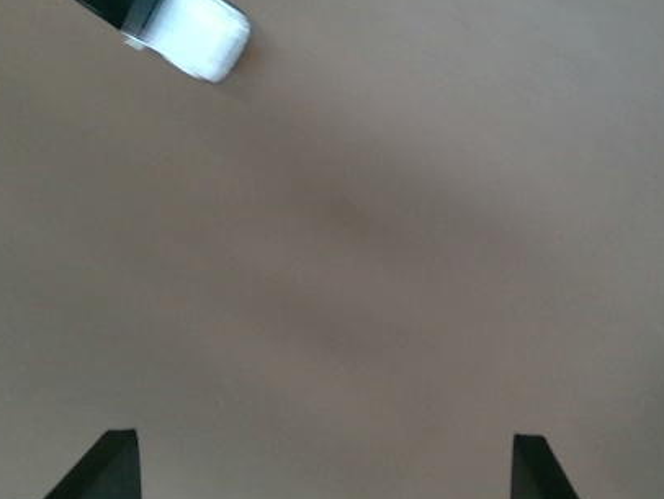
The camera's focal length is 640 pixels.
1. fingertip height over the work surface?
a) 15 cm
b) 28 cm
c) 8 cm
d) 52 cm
b
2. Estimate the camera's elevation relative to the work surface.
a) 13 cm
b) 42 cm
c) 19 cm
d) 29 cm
b
